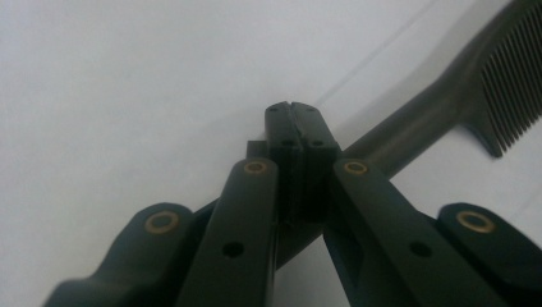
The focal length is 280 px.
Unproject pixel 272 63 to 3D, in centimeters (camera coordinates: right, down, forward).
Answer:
(0.1, -3.7, 11.3)

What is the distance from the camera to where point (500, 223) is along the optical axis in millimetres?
61

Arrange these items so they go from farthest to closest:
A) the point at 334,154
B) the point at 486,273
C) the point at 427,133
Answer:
the point at 427,133, the point at 334,154, the point at 486,273

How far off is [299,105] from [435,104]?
0.167ft

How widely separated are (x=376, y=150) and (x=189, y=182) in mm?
70

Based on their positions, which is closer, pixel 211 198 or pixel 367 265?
pixel 367 265

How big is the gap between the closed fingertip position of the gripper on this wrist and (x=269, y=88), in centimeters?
2.2

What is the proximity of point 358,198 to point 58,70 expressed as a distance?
116mm

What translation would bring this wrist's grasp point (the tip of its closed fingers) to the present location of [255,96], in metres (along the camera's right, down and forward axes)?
(-0.011, -0.018, 0.003)

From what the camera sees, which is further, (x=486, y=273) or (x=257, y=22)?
(x=257, y=22)

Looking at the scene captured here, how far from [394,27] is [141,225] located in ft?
0.403

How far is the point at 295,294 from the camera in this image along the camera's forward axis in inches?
4.21

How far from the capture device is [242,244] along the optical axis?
5.5 centimetres

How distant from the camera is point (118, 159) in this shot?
4.08 inches

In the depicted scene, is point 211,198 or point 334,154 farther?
point 211,198

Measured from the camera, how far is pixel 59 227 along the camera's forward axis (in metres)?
0.100

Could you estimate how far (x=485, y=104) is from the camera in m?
0.108

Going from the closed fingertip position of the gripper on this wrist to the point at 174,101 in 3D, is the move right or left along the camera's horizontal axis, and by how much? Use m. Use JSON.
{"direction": "left", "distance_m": 0.042}

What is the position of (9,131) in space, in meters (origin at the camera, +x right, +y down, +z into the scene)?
(-0.095, -0.008, 0.100)

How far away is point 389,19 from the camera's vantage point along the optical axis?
11.9 centimetres

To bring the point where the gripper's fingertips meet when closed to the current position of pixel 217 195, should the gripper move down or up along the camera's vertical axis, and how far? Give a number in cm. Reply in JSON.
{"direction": "down", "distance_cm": 2.1}

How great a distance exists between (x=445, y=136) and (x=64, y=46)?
0.157 metres

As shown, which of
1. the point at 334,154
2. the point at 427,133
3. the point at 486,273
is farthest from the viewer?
the point at 427,133

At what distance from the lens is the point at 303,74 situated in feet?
0.373

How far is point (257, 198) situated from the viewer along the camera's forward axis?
0.067 metres

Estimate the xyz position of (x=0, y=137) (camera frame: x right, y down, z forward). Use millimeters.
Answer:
(-98, -6, 100)

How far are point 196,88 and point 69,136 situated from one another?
0.163ft
